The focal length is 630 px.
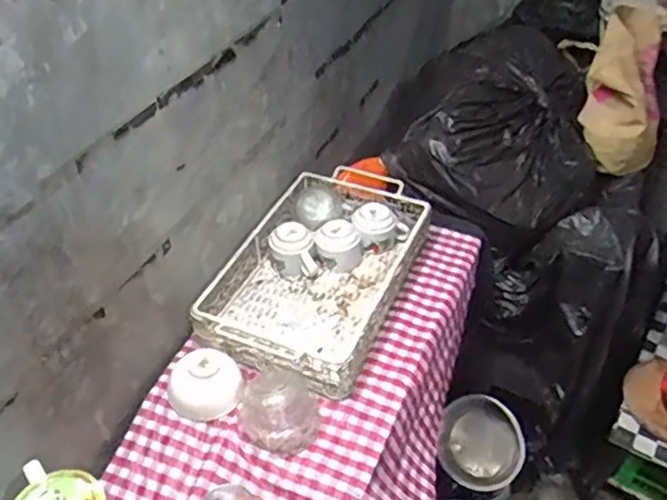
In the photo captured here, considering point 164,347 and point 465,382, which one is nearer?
point 164,347

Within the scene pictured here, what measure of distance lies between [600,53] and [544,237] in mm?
388

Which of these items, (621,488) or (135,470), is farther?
(621,488)

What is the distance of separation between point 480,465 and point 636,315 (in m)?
0.51

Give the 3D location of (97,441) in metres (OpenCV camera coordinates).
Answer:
(-0.326, 0.264, 0.849)

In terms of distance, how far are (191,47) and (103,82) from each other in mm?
164

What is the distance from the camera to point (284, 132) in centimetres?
115.2

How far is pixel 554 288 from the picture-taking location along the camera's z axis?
1.23m

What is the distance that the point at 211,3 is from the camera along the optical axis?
0.82 meters

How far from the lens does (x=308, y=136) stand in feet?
4.07

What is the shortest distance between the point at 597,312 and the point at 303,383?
61.9cm

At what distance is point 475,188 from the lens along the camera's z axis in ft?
3.89

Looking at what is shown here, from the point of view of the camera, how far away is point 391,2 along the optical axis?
4.767 ft

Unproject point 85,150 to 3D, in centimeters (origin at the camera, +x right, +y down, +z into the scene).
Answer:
(-27.4, -11.0, 67.6)

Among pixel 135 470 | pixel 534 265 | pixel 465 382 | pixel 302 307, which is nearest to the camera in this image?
pixel 135 470

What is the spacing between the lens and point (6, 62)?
1.801 feet

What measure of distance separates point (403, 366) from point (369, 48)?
0.77 metres

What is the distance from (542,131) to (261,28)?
62.5 cm

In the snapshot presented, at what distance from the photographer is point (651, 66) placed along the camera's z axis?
1400 millimetres

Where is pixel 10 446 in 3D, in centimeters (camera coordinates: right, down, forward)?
(-36.9, 22.4, 69.6)

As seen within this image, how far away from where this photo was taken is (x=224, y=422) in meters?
0.89

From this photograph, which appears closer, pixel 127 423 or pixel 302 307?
pixel 127 423

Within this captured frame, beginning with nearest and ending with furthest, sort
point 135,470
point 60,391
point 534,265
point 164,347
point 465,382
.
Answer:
point 60,391
point 135,470
point 164,347
point 534,265
point 465,382
